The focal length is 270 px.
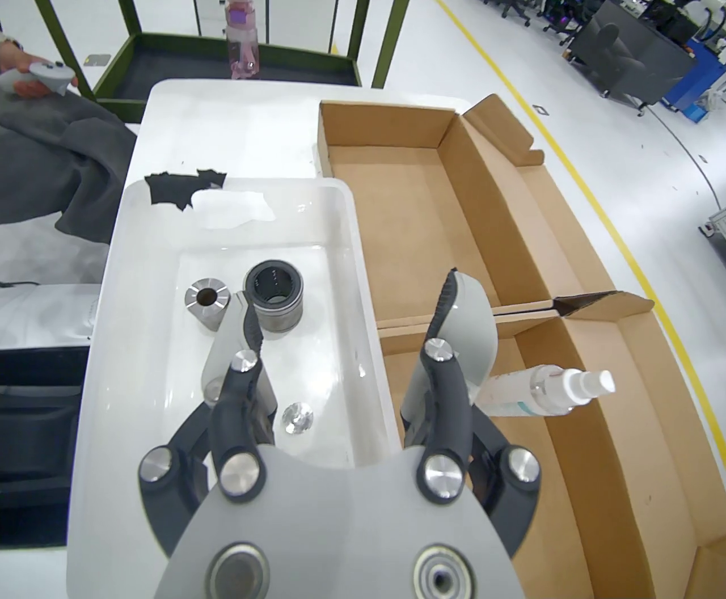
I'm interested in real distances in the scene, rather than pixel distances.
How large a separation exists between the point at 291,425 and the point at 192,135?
0.423 m

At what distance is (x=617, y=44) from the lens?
2.191 metres

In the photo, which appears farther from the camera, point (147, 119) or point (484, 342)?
point (147, 119)

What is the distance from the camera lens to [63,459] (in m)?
0.454

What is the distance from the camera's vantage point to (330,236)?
1.074 feet

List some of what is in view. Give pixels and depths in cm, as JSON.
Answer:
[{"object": "dark mat", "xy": [187, 67], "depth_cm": 73.0}, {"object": "grey cloth", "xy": [67, 154], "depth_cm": 40.6}, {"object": "pink bottle", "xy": [240, 39], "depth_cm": 61.4}]

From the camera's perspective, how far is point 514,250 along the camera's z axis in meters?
0.325

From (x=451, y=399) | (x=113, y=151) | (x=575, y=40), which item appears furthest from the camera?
(x=575, y=40)

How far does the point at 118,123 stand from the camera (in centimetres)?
49.4

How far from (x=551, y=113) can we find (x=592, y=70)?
146.2 centimetres

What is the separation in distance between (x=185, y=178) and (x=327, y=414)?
253mm

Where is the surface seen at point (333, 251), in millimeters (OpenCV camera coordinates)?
(-25, -48, 329)

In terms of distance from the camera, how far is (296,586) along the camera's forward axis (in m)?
0.042

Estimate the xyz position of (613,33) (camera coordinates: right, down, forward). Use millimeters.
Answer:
(2523, -2484, 2196)

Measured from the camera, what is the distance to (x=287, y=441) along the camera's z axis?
0.251m

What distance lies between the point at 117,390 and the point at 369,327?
0.652 ft

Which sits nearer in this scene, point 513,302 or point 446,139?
point 513,302

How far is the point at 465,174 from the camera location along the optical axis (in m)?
0.397
